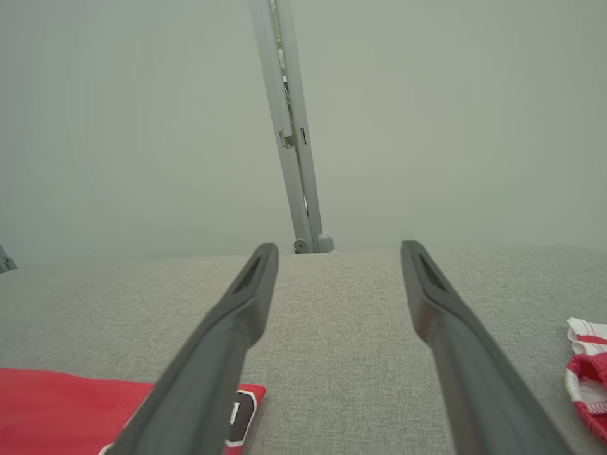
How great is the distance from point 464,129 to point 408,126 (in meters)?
0.109

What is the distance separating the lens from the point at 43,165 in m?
0.860

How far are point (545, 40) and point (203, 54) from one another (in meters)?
0.646

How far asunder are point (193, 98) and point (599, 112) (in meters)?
0.812

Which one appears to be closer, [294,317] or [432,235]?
[294,317]

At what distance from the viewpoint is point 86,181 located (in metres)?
0.851

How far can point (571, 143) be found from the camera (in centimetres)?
56.0

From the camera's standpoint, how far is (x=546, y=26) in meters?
0.494

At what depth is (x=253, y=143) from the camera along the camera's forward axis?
70.5cm

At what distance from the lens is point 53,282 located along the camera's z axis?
0.503 m

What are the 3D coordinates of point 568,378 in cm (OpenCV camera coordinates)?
(17.9, 10.3, 19.2)

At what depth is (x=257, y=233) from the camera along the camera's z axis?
31.72 inches

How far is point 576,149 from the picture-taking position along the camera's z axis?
22.11 inches

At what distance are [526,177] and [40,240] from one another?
132.4 centimetres

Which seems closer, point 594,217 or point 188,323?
point 188,323

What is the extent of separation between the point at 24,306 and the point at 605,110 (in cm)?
100.1

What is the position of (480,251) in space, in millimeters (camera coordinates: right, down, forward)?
(236, 32, 397)

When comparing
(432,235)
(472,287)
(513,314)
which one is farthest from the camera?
(432,235)

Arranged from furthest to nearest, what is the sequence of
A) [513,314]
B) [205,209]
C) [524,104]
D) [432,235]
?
[205,209] > [432,235] > [524,104] > [513,314]

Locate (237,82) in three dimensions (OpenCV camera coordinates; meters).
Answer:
(-0.136, -0.301, 0.655)

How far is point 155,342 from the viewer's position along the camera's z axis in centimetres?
32.3

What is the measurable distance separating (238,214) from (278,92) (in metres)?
0.306

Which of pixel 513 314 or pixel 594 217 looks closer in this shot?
pixel 513 314
